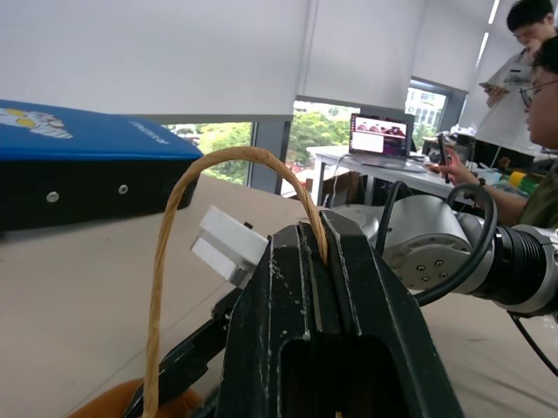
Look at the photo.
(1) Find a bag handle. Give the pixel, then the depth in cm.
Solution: (225, 155), 8.4 centimeters
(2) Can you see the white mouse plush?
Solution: No
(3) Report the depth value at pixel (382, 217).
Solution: 23.2 centimeters
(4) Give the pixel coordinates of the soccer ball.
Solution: I can't see the soccer ball here.
